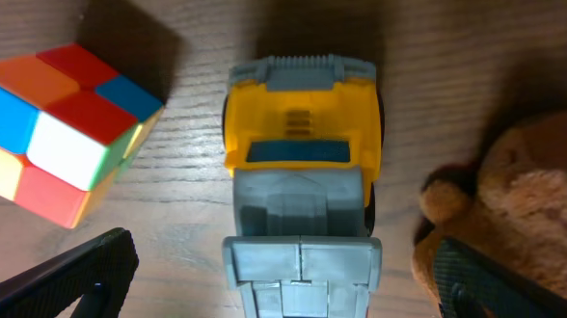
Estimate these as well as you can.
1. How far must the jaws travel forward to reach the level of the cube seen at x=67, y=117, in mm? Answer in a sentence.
The forward distance from the fingertips along the tool axis to the cube seen at x=67, y=117 is 30 millimetres.
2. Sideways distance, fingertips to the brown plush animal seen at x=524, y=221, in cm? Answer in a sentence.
The sideways correction needed to align the end effector with the brown plush animal seen at x=524, y=221 is 8.7 centimetres to the right.
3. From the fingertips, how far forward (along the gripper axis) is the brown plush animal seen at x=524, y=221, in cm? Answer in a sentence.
The remaining forward travel before the fingers are even with the brown plush animal seen at x=524, y=221 is 1.8 centimetres.
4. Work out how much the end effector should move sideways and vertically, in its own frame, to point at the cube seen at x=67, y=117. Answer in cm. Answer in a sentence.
The gripper should go 7.4 centimetres to the left and 3.4 centimetres up.
